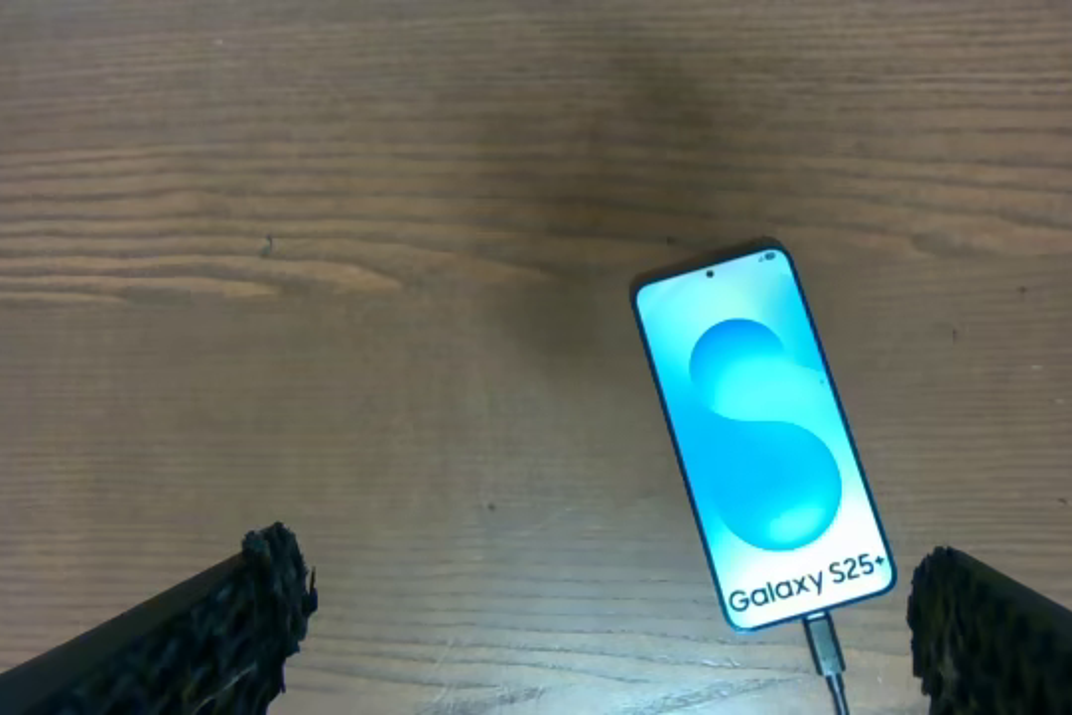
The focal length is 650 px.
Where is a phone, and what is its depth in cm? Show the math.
Position in the image: (799, 557)
Endpoints: (679, 458), (843, 410)
Size in the image = √((843 - 679)² + (458 - 410)²) = 171 px
True size ≈ 7.4 cm
Distance = focal length · true size / size in the image = 650 · 7.4 / 171 = 28.1 cm
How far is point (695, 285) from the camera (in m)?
0.293
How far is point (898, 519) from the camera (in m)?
0.283
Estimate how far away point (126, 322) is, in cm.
31.3
